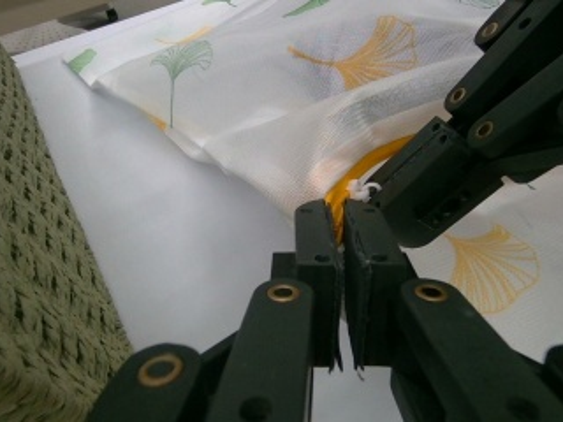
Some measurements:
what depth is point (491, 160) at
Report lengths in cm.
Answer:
9.8
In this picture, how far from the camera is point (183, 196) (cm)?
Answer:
23.1
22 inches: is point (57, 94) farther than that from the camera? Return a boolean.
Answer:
false
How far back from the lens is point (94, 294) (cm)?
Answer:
16.7
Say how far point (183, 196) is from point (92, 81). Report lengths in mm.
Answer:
172
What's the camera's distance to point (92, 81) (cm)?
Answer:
32.7
